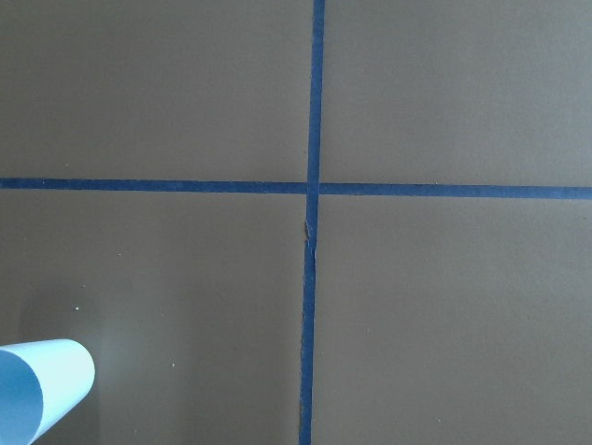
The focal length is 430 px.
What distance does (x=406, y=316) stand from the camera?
36.1 centimetres

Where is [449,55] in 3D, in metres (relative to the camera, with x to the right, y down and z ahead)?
(0.131, -0.143, 0.368)

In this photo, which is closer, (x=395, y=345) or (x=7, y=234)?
(x=395, y=345)

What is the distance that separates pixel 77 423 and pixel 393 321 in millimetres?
289

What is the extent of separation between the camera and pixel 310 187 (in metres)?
0.37

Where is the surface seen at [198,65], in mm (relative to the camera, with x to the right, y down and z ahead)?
(-87, -140, 386)

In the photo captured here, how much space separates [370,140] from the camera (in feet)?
1.22

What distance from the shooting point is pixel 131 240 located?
1.258 feet

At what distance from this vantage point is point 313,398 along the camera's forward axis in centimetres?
36.3

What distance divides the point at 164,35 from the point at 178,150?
0.349 feet

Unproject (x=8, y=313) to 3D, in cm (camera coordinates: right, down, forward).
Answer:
(-26.0, 8.2, 39.0)

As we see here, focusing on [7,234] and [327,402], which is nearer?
[327,402]

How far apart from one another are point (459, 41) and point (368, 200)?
15.7 centimetres

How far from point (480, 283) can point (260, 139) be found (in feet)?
0.73

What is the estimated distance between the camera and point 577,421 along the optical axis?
1.134ft

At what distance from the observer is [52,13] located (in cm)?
40.1

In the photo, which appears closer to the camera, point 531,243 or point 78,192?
point 531,243

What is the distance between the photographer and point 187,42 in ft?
1.27

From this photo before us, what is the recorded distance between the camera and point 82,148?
0.39m

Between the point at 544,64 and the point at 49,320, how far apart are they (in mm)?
484

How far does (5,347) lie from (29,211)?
13.6 cm
